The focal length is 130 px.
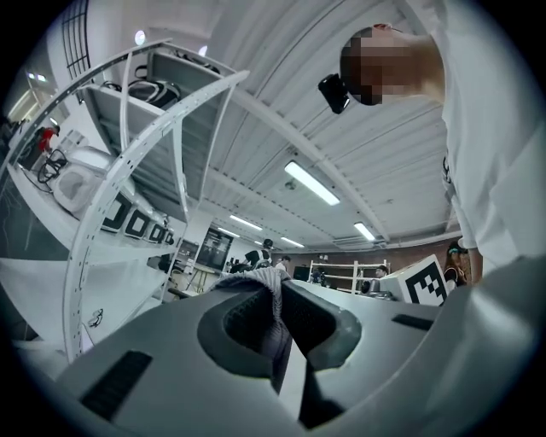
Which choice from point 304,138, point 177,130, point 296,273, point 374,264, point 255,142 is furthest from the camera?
point 296,273

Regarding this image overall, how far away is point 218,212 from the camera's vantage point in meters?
4.943

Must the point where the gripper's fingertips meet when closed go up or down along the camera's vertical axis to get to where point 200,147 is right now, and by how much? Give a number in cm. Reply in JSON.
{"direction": "up", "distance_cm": 62.0}

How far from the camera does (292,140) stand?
1.550 m

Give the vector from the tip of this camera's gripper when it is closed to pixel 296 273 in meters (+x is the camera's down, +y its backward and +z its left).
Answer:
(2.385, -5.109, -0.940)

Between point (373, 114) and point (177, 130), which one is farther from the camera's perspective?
point (373, 114)

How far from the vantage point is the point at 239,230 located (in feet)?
17.102

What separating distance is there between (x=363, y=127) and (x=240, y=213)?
14.472 ft

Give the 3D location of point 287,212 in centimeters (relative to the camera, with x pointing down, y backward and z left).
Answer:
(-13.5, -371.1, -37.0)

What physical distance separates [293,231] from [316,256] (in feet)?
5.173

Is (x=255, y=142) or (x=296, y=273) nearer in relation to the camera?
(x=255, y=142)

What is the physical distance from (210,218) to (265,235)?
2.460 meters

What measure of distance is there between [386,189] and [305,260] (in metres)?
4.161

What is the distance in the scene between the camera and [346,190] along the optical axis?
2115 millimetres

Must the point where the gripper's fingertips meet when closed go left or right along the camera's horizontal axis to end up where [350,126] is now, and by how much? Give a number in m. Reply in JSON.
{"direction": "right", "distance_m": 0.955}

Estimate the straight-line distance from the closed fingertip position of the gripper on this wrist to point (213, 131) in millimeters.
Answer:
970

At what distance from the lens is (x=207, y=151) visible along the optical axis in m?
0.910

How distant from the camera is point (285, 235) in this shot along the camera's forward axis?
17.583 ft

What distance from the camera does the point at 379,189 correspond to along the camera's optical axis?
202.6 cm

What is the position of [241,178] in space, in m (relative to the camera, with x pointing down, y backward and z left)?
(-0.897, -2.927, 0.785)

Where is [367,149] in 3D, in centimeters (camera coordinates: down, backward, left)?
(-95.6, -148.4, -132.3)

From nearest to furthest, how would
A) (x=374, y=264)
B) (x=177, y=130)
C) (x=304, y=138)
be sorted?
(x=177, y=130) → (x=304, y=138) → (x=374, y=264)

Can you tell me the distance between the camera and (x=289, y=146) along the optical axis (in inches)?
72.70

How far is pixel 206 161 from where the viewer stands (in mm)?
1036

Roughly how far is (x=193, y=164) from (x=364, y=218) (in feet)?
12.062

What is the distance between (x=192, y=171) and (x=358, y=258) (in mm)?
5306

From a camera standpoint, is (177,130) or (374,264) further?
(374,264)
